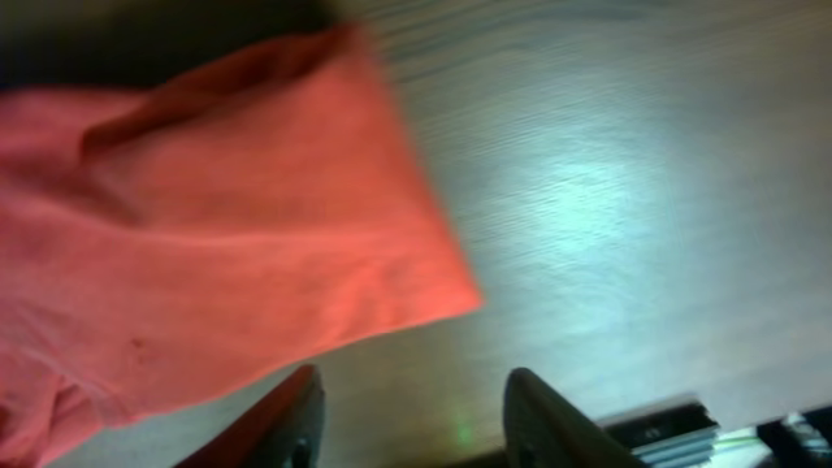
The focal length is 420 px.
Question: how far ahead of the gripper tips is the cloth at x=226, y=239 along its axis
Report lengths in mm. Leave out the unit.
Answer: 68

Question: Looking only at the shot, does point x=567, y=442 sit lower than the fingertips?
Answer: yes

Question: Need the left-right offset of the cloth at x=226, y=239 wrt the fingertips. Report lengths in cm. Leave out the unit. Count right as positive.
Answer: -6.9

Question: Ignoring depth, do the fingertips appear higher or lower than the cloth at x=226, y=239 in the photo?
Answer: lower

